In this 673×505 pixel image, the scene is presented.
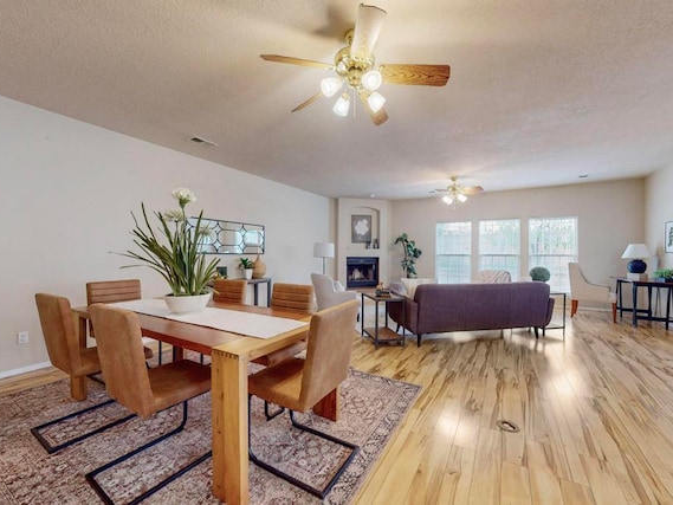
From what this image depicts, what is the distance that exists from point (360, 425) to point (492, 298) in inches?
99.3

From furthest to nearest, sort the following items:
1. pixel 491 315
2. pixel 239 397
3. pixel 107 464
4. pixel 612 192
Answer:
pixel 612 192 > pixel 491 315 > pixel 107 464 > pixel 239 397

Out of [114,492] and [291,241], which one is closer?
[114,492]

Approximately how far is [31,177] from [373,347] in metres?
3.92

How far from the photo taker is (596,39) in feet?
6.01

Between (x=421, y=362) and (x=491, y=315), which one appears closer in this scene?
(x=421, y=362)

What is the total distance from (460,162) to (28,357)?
18.1ft

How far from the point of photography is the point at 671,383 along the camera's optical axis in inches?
102

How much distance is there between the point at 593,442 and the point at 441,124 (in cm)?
286

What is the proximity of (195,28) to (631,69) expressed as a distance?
301cm

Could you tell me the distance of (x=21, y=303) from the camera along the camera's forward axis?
285 cm

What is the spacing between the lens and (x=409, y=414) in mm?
2162

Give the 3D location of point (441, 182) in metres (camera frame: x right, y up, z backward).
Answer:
(2.02, 1.33, -5.64)

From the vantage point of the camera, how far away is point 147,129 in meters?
3.37

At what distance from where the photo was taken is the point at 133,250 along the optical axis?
3.65 metres

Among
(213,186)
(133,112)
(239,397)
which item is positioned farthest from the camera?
(213,186)

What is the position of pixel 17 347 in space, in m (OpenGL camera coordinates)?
(-2.98, -0.88, -2.84)

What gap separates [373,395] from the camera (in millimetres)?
2426

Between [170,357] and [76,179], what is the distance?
83.9 inches

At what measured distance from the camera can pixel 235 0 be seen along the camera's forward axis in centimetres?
162

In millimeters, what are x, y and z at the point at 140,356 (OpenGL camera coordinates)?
(-913, -485, -1405)

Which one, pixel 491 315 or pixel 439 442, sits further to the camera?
pixel 491 315

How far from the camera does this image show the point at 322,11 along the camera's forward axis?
168 cm
